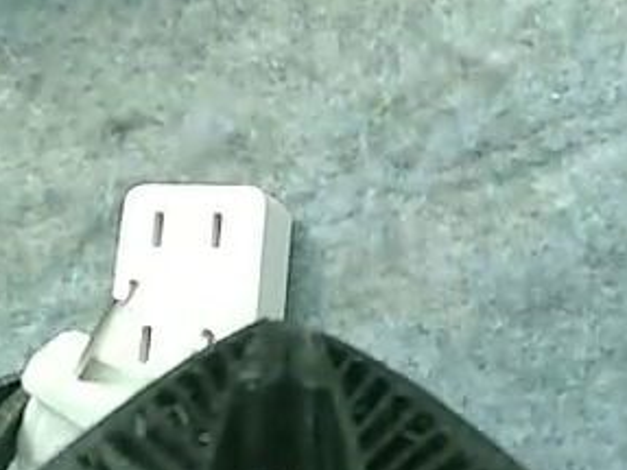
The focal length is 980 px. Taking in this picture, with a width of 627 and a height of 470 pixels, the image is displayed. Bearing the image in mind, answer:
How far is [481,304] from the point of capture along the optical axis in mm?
198

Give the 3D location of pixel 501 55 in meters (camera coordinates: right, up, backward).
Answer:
(0.040, 0.038, -0.206)

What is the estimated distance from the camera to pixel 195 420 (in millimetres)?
109

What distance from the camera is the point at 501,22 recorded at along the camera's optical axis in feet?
0.68

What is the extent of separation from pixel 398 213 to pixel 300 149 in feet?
0.08

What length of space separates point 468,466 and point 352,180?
111 millimetres

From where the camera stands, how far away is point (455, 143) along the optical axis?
20.5 cm

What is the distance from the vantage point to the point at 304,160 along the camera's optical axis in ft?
0.69

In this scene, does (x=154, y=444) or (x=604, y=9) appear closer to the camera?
(x=154, y=444)

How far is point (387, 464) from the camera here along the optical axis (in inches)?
4.09

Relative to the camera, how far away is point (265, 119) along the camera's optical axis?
8.35 inches

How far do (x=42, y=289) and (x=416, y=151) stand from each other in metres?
0.09

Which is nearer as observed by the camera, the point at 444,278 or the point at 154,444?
the point at 154,444

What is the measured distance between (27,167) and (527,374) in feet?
0.38

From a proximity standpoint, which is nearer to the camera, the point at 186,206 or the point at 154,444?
the point at 154,444

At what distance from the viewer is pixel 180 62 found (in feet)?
0.71

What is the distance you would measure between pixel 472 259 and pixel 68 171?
0.09m

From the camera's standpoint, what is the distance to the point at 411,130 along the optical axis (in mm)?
207

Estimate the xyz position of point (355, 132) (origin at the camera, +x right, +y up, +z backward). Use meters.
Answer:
(0.009, 0.022, -0.209)

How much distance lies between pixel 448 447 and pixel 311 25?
0.13 m

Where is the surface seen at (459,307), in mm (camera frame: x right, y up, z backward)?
(30, -15, -199)
